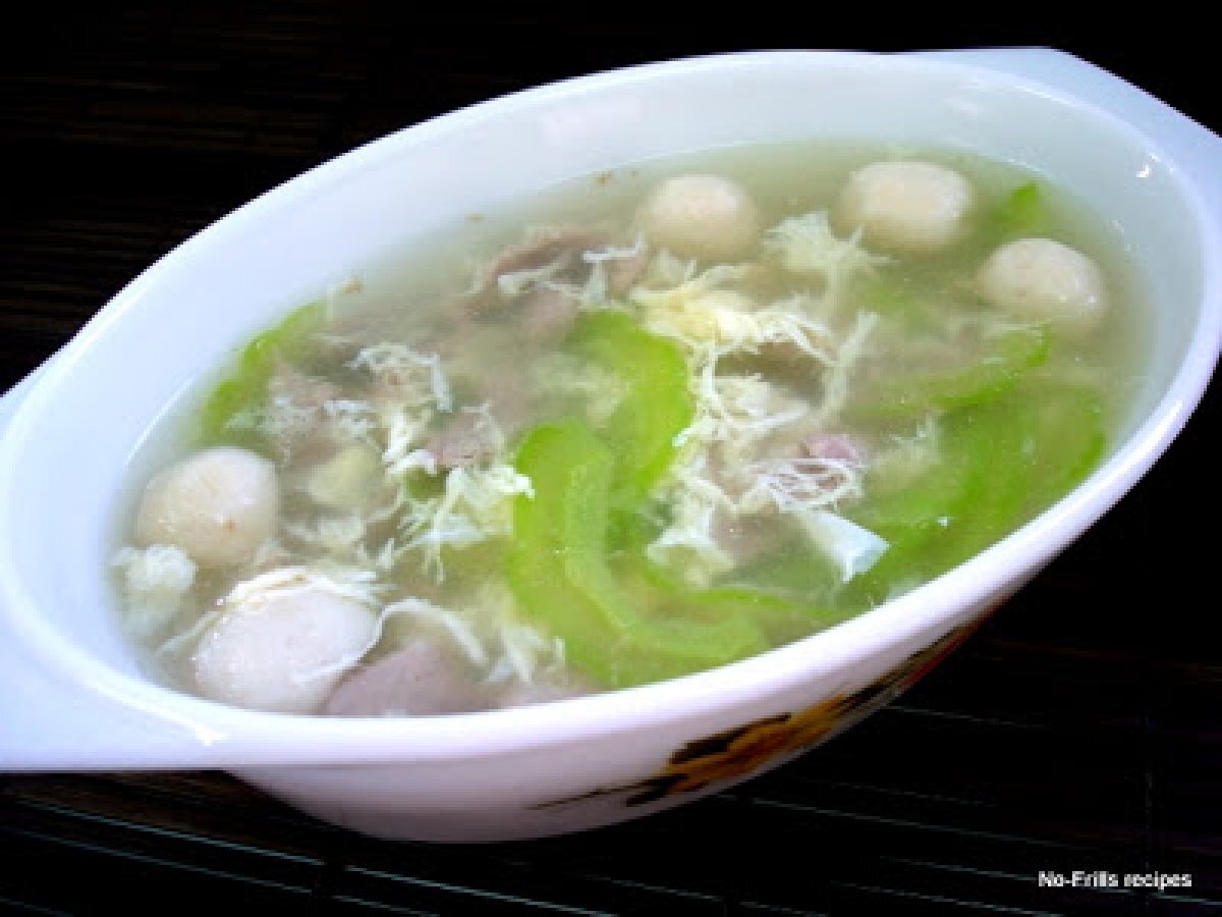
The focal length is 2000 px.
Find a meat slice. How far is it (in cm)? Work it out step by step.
Position in the image: (411, 684)
Endpoints: (328, 698), (478, 675)
Apparent size = sqrt((478 - 328)^2 + (698 - 675)^2) = 152 px
Real size: about 2.6 cm
Depth = focal length * real size / apparent size = 2000 * 2.6 / 152 = 34.2 cm
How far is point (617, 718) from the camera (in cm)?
28.7
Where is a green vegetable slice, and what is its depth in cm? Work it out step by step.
Position in the image: (591, 580)
Endpoints: (517, 454), (678, 672)
Apparent size = sqrt((678 - 517)^2 + (672 - 454)^2) = 271 px
Real size: about 4.7 cm
Depth = focal length * real size / apparent size = 2000 * 4.7 / 271 = 34.7 cm
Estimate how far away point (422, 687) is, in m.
0.335
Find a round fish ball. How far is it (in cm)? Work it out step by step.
Position in the image: (283, 649)
Endpoints: (196, 677), (377, 617)
Apparent size = sqrt((377 - 196)^2 + (677 - 617)^2) = 191 px
Real size: about 3.2 cm
Depth = focal length * real size / apparent size = 2000 * 3.2 / 191 = 33.5 cm
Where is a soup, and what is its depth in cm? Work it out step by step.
Position in the image: (633, 429)
Endpoints: (120, 591), (1124, 282)
Apparent size = sqrt((1124 - 120)^2 + (591 - 282)^2) = 1050 px
Real size: about 19.9 cm
Depth = focal length * real size / apparent size = 2000 * 19.9 / 1050 = 37.9 cm
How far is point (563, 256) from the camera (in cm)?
42.4
